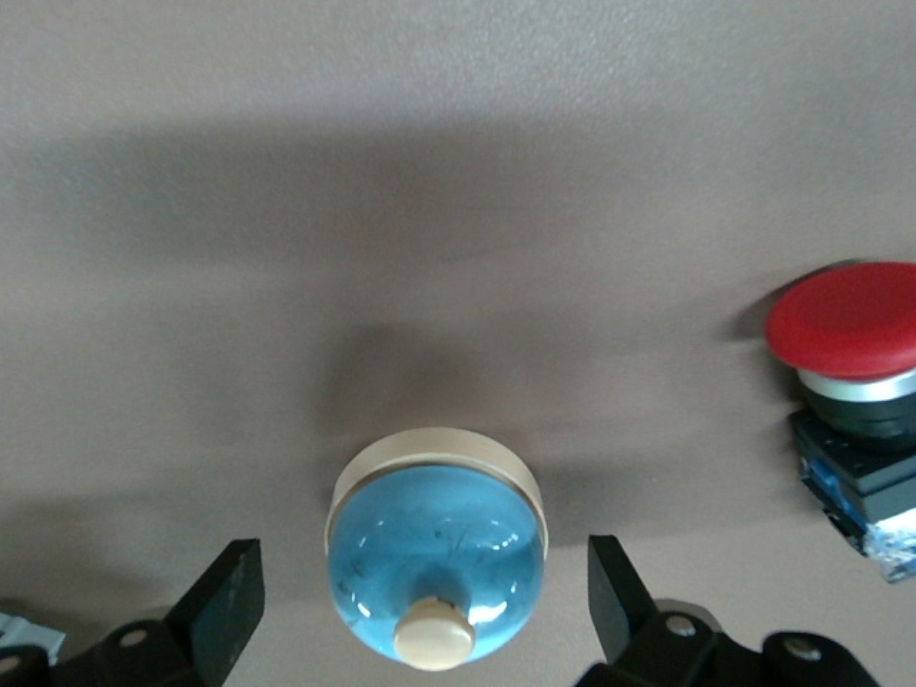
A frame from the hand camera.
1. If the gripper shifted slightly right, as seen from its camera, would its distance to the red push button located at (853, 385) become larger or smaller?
Smaller
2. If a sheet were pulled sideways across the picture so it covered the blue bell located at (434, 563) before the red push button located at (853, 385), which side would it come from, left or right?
Left
